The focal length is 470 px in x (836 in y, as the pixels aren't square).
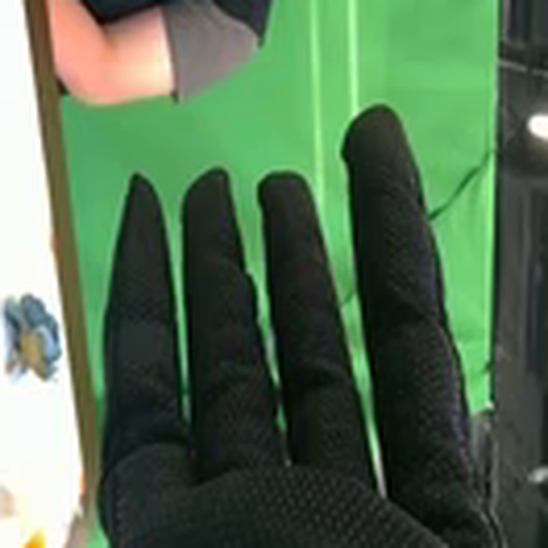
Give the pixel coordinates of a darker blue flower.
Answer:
[31, 338]

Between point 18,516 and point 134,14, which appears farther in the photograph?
point 134,14

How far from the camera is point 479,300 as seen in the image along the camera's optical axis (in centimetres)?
152.9

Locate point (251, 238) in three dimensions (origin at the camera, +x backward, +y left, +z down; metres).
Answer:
(-1.446, 0.068, -0.061)

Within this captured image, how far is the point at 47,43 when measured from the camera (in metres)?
0.443

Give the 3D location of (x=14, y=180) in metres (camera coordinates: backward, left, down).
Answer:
(-0.365, 0.199, -0.041)

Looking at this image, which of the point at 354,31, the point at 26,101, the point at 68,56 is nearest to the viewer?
the point at 26,101

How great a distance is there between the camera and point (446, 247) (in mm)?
1502

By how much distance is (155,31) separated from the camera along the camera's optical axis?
80.7 centimetres

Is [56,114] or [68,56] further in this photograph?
[68,56]

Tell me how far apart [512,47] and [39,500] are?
2.787 m

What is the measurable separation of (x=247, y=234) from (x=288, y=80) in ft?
0.949

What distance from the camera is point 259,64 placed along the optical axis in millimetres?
1374

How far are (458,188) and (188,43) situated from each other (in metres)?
0.992

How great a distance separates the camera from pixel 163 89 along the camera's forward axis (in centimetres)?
84.0

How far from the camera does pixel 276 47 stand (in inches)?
53.95

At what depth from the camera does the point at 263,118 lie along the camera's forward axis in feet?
4.598

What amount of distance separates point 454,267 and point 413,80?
1.230 ft
